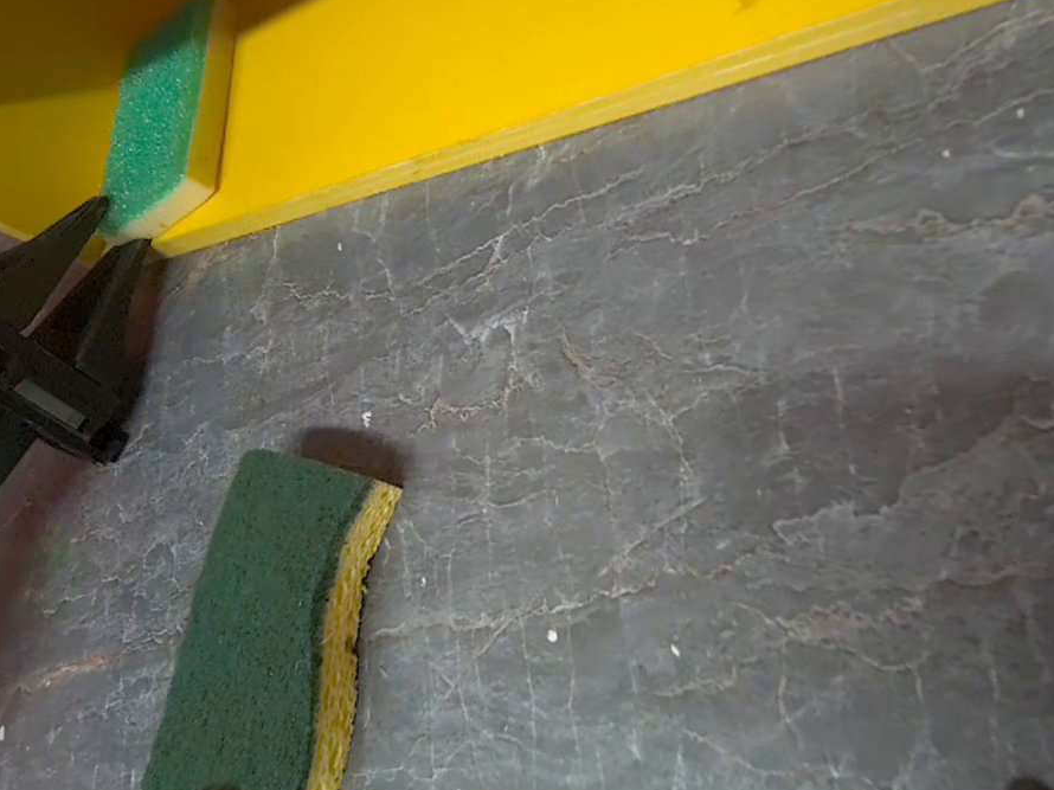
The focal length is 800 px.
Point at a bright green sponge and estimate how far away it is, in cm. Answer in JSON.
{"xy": [167, 136], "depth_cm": 37.8}
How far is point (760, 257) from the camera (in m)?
0.223
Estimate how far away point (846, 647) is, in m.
0.181
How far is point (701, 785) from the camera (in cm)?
19.0
